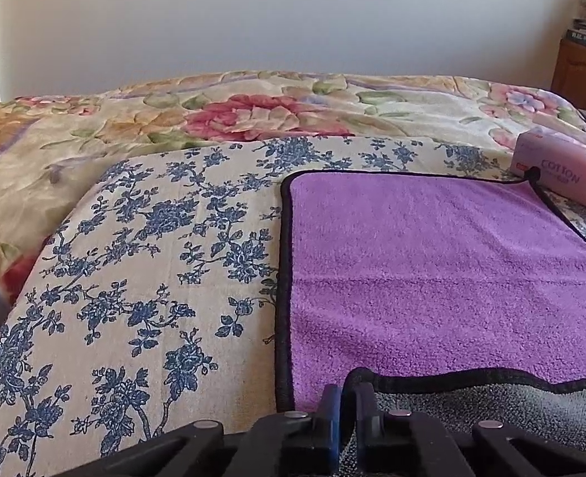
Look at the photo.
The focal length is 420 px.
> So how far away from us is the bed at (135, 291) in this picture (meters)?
0.270 m
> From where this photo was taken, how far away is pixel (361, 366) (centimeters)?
19.4 cm
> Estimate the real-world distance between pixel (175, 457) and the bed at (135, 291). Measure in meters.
0.213 m
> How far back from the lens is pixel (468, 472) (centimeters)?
6.3 cm
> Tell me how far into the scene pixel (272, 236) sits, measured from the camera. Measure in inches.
12.9 in
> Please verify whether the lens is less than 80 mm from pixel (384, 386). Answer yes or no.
no
